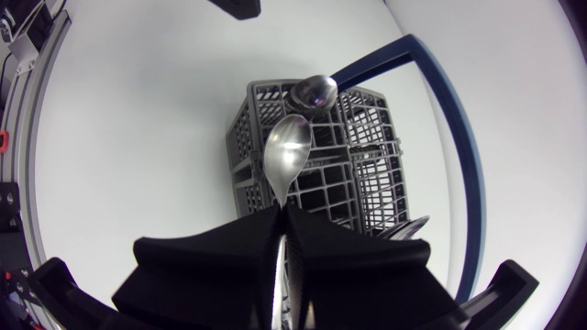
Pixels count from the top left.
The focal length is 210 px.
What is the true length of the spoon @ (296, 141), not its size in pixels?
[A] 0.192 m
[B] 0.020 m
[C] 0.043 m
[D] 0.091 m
[C] 0.043 m
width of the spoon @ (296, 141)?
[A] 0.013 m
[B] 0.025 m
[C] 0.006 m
[B] 0.025 m
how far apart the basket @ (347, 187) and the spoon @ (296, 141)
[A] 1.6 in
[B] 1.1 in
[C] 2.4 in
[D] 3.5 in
[C] 2.4 in
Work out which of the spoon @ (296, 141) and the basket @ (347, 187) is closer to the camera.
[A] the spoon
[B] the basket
[A] the spoon
